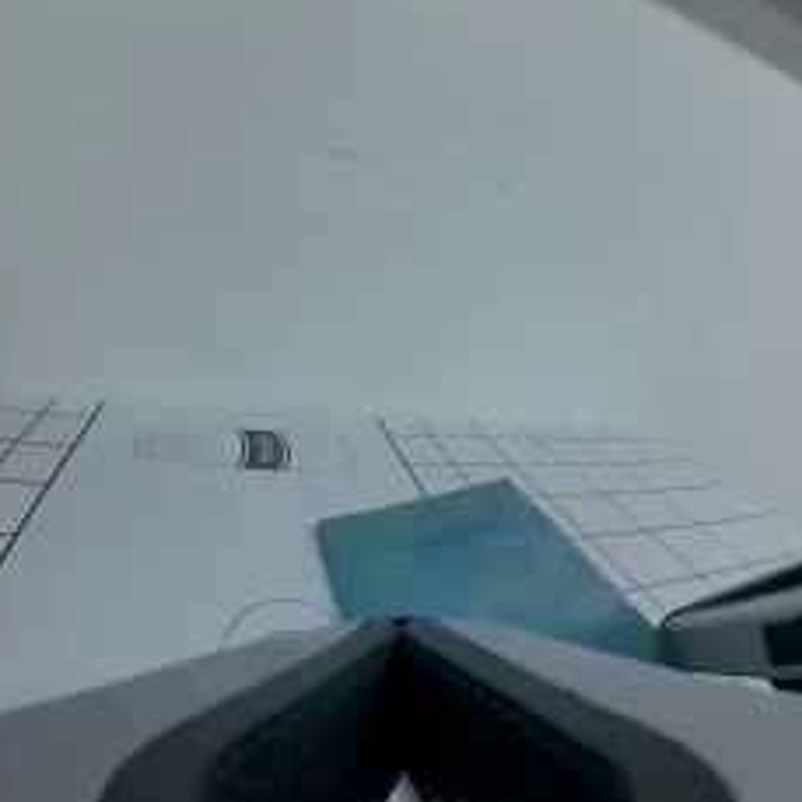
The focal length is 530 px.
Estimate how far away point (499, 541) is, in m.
0.334
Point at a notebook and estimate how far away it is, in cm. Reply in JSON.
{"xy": [485, 555], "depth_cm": 32.3}
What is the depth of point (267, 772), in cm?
6.1
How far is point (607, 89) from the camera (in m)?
0.565
